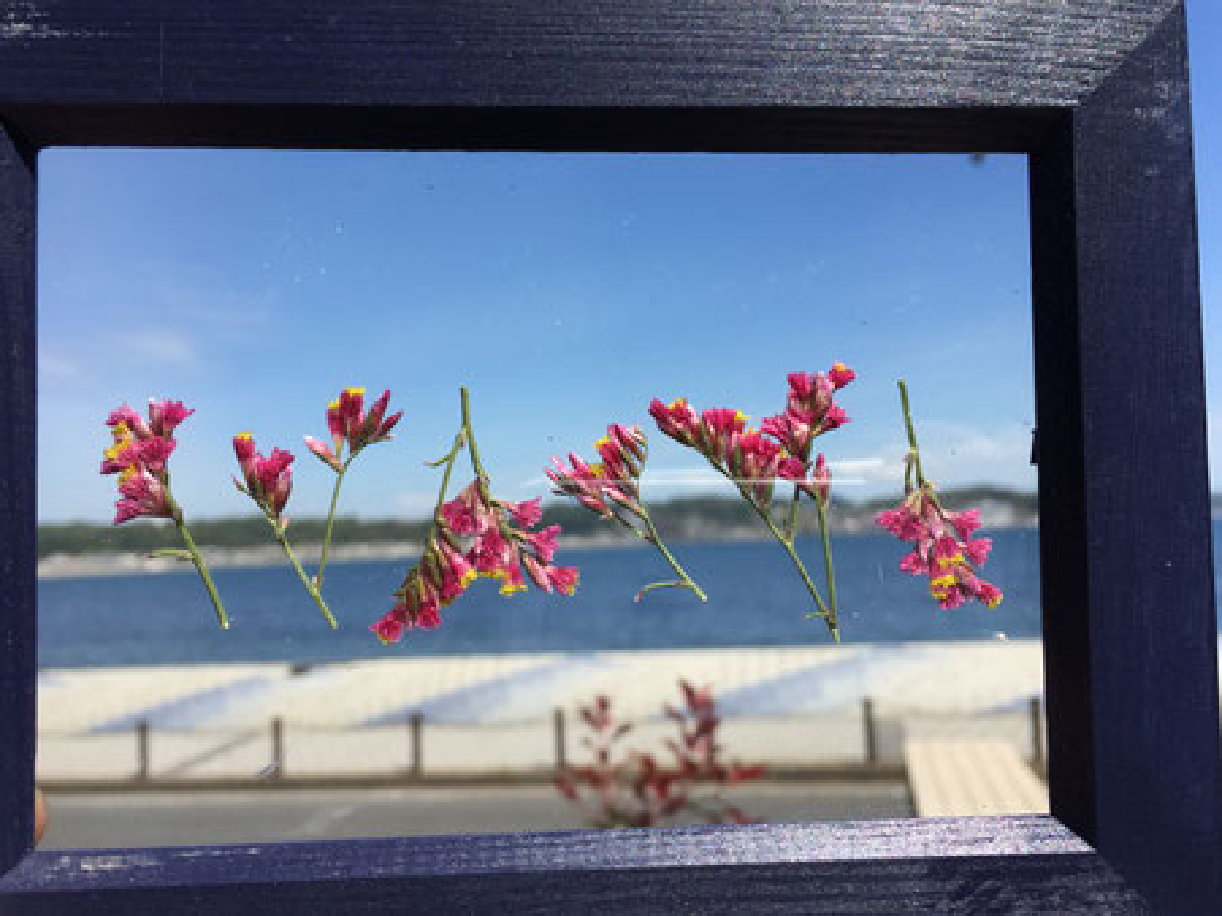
Judging from the image, the dried flower sprig at (773, 462) is about 3.8 cm long.
Relative to the camera, the dried flower sprig at (773, 462) sits at a depth of 19.7 cm.
